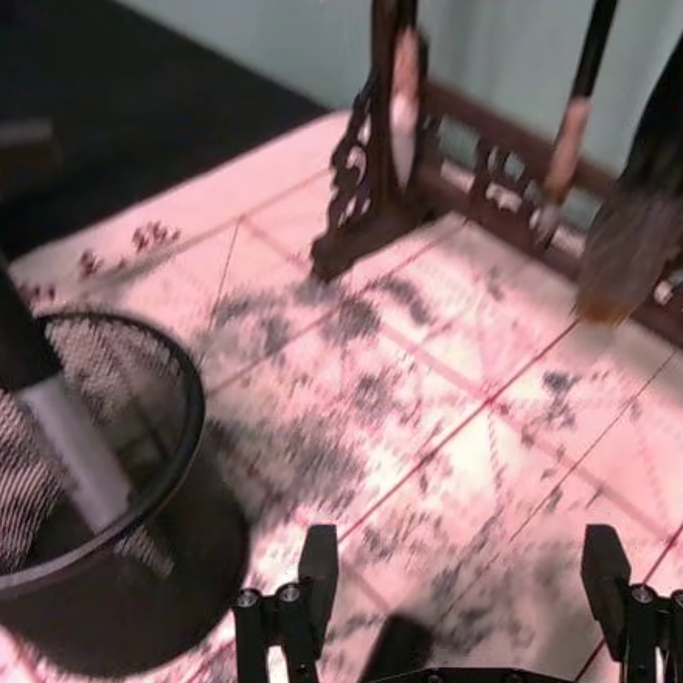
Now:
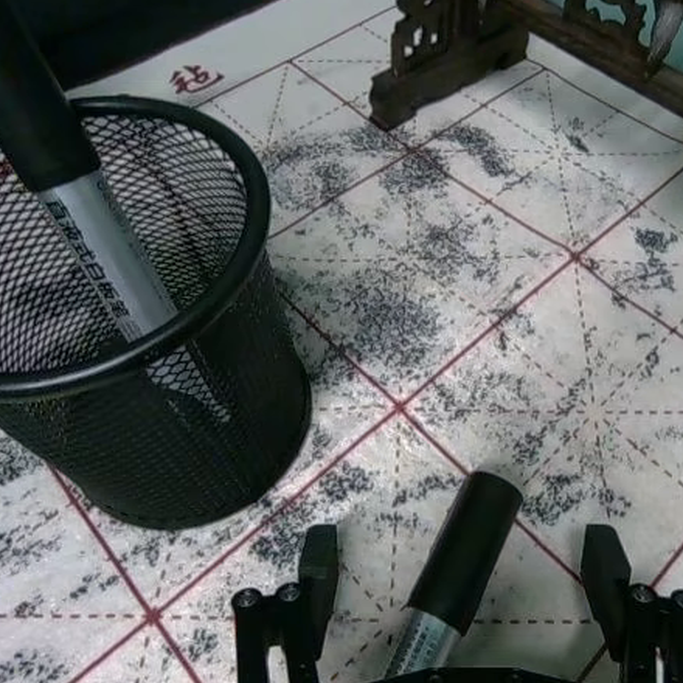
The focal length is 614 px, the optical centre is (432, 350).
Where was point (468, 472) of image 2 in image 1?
[389, 610]
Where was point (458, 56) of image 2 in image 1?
[388, 219]
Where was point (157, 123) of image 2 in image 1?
[114, 324]
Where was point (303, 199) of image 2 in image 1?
[248, 351]
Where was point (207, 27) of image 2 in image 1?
[167, 187]
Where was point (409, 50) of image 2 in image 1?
[342, 219]
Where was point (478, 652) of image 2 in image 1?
out of view
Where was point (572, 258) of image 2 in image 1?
[486, 401]
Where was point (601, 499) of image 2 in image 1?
[509, 629]
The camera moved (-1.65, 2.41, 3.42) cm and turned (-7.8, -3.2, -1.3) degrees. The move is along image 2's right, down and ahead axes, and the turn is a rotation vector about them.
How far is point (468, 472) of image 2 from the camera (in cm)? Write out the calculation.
Match in image 1: (389, 610)
Lens distortion: small
Corrected for the turn = (389, 610) rotated by (7.8, 3.2, 1.3) degrees = (420, 515)
Parallax in x = 420 - 468 = -48 px
Pixels from centre = 420 - 432 = -12 px
Depth = (focal length * move right - pixels from centre * move ahead) / parallax = (614 * (-1.65) - (-12) * 3.42) / (-48) = (-1013.1 - (-41.04)) / (-48) = -972.06 / (-48) = 20.3 cm
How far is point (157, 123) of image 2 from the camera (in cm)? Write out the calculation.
Match in image 1: (114, 324)
Lens distortion: small
Corrected for the turn = (114, 324) rotated by (7.8, 3.2, 1.3) degrees = (153, 234)
Parallax in y = 234 - 123 = 111 px
Pixels from centre = 234 - 350 = -116 px
Depth = (focal length * move down - pixels from centre * move ahead) / parallax = (614 * 2.41 - (-116) * 3.42) / 111 = (1479.74 - (-396.72)) / 111 = 1876.46 / 111 = 16.9 cm
